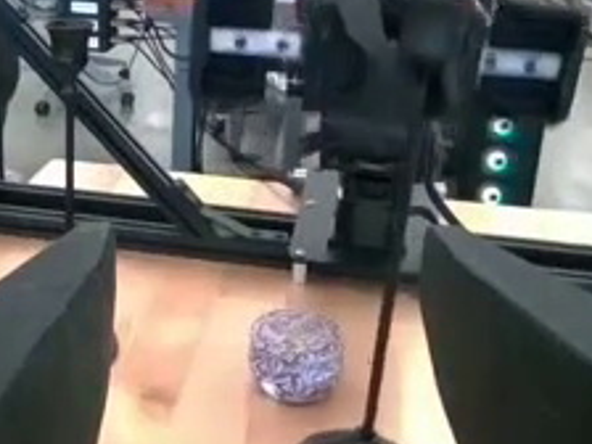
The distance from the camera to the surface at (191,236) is 29.2 in.
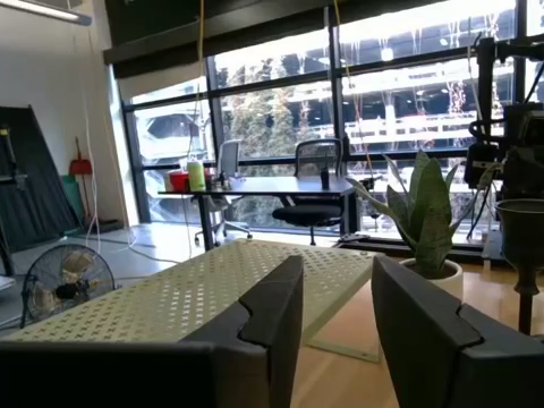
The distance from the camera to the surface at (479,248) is 28.9 in.
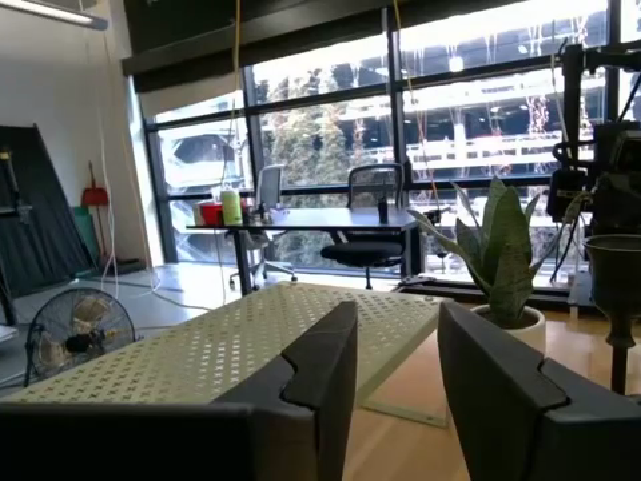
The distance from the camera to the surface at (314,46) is 151.0 in.
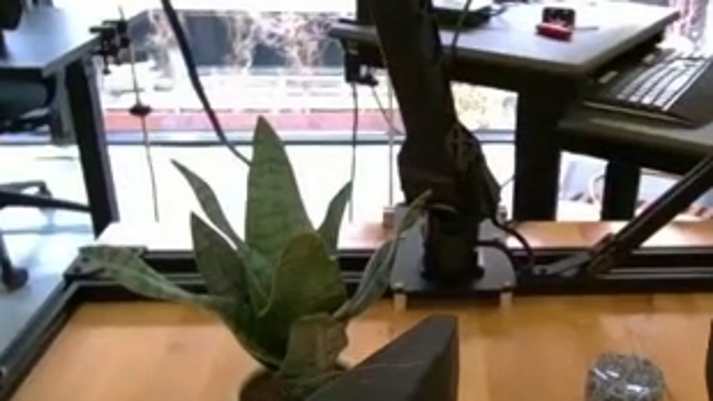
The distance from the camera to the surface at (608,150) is 42.2 in.
